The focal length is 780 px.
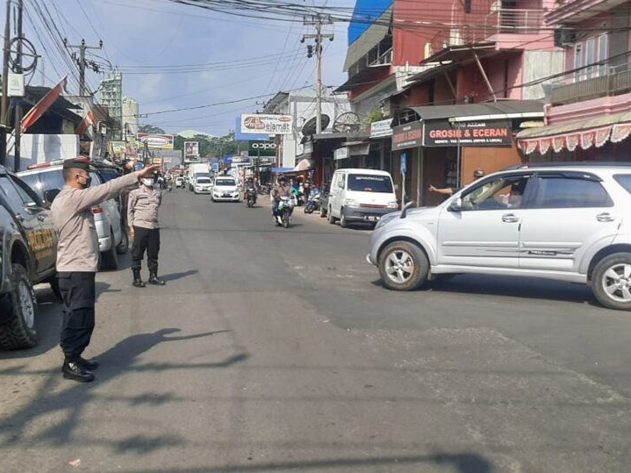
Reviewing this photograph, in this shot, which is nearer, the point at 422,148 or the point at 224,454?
the point at 224,454

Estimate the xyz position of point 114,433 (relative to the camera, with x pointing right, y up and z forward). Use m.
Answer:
(-1.23, -1.20, 4.69)

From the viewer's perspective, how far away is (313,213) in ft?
115

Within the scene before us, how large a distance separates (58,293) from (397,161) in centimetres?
2700

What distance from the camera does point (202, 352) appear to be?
22.4 ft

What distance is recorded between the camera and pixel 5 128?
1876 cm

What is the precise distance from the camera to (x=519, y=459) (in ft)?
14.4

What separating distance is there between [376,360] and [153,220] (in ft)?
18.0

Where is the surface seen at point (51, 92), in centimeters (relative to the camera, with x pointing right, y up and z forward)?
(-880, 480, 2540)

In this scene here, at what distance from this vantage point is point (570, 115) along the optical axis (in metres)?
24.5

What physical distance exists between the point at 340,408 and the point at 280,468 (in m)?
1.12

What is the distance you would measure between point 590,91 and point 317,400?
20726mm

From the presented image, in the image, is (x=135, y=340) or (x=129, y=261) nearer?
(x=135, y=340)

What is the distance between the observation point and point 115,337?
7531 millimetres

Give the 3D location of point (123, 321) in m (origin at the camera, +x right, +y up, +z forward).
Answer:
(-2.10, -0.93, 8.38)

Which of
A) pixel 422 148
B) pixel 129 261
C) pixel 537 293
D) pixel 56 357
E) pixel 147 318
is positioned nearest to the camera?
pixel 56 357

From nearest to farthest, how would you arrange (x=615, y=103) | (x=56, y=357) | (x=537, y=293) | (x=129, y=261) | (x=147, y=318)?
(x=56, y=357) → (x=147, y=318) → (x=537, y=293) → (x=129, y=261) → (x=615, y=103)

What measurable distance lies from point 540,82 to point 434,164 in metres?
5.91

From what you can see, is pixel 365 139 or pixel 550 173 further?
pixel 365 139

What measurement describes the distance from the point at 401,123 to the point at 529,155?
18.3 feet

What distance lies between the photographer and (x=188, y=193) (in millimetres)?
65169

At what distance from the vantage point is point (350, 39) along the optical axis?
5232 centimetres

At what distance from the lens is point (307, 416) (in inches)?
200
